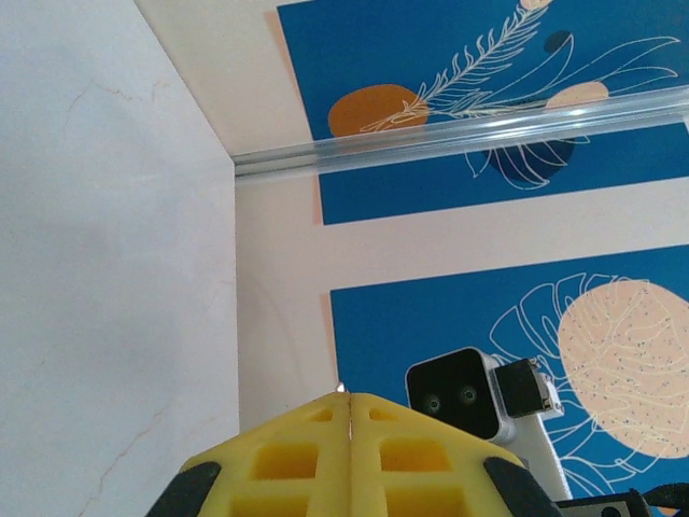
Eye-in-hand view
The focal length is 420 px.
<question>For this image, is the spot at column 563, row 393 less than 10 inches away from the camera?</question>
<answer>nope</answer>
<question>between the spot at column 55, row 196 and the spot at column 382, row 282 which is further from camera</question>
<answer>the spot at column 382, row 282</answer>
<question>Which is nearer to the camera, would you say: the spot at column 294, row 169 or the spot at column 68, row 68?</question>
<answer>the spot at column 68, row 68</answer>
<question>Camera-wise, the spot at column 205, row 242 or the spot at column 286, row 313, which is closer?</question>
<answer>the spot at column 205, row 242</answer>
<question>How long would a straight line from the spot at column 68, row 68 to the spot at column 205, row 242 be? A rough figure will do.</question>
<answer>10 inches</answer>
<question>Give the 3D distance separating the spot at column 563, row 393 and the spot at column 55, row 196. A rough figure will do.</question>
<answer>25 inches</answer>
